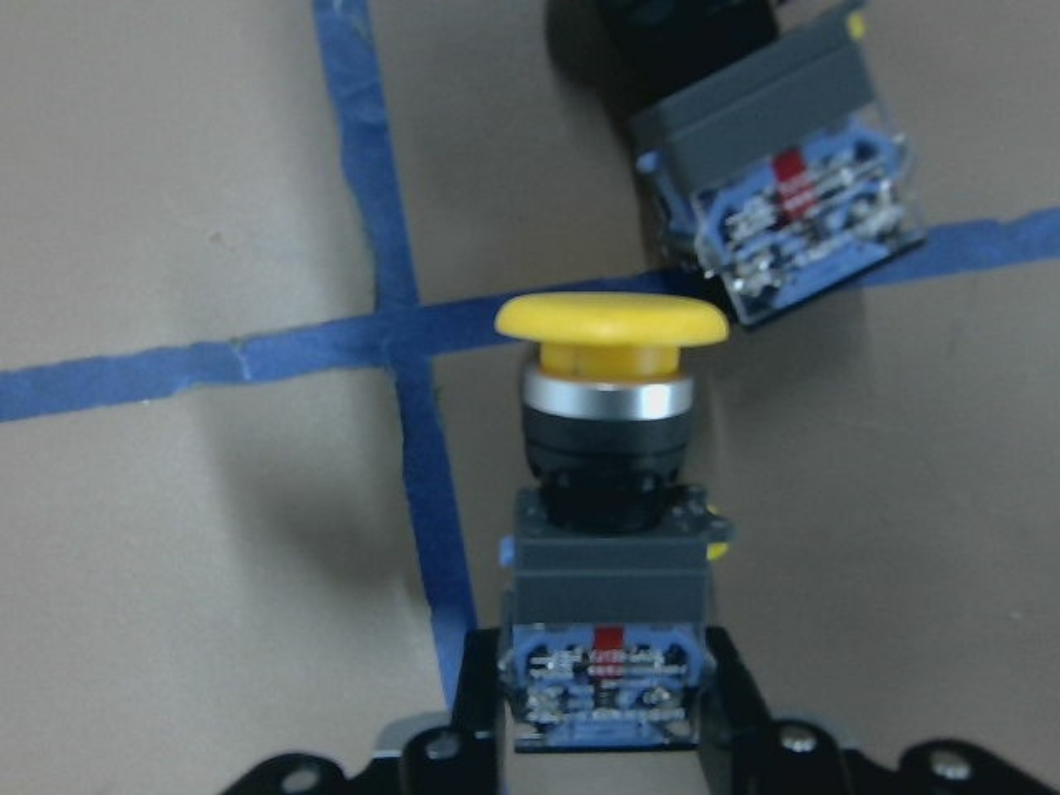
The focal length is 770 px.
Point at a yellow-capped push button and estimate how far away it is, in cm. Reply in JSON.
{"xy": [593, 335], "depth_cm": 11.8}
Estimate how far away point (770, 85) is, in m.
0.117
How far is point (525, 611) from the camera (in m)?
0.127
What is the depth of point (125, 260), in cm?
14.9
